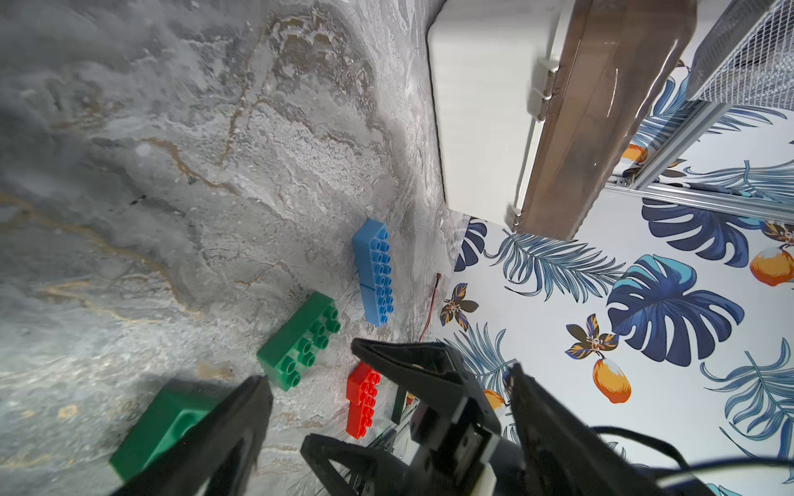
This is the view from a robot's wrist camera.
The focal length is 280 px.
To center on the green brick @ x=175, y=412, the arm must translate left.
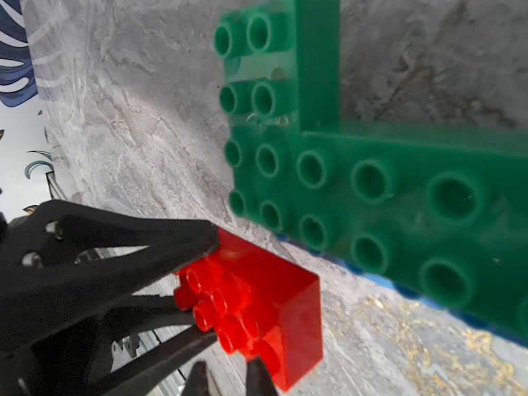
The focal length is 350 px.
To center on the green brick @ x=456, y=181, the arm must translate right.
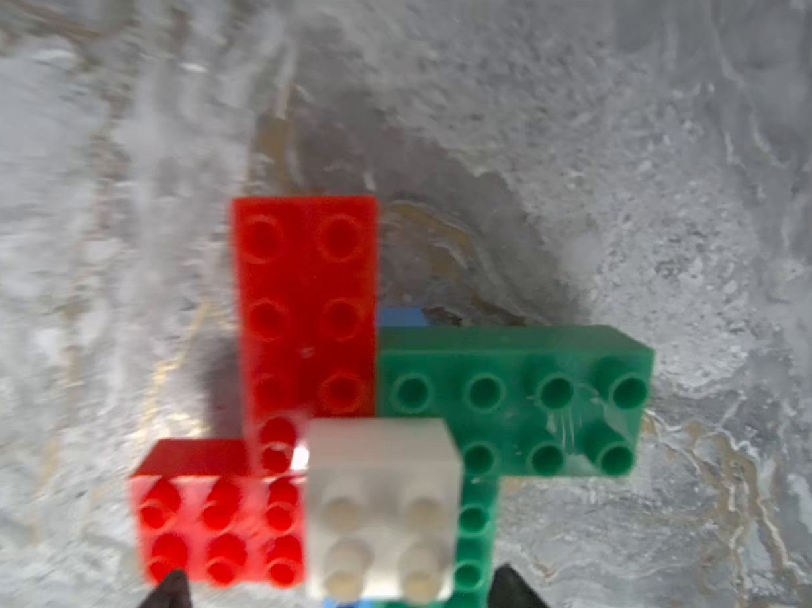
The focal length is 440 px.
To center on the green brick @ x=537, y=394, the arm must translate right.
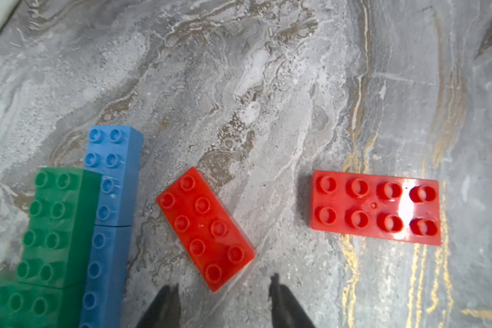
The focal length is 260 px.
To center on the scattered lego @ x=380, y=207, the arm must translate right.
